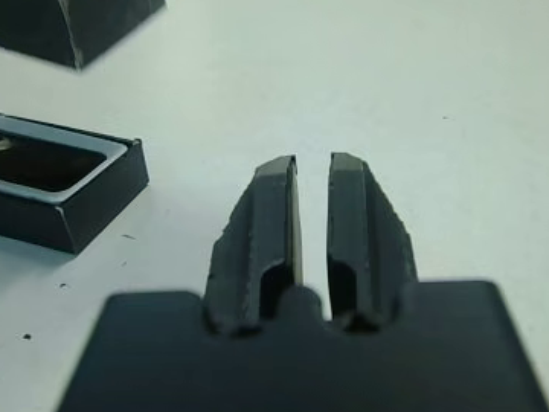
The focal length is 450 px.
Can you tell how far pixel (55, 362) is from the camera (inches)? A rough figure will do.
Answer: Depth: 6 inches.
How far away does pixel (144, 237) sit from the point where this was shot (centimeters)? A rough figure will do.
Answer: The depth is 18 centimeters.
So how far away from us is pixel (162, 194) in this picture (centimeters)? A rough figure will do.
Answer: Its depth is about 20 centimeters.
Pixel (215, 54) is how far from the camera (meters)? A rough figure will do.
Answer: Around 0.33 meters.
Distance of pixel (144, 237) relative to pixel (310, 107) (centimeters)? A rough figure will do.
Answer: Looks like 13 centimeters.
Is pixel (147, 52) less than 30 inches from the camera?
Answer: Yep
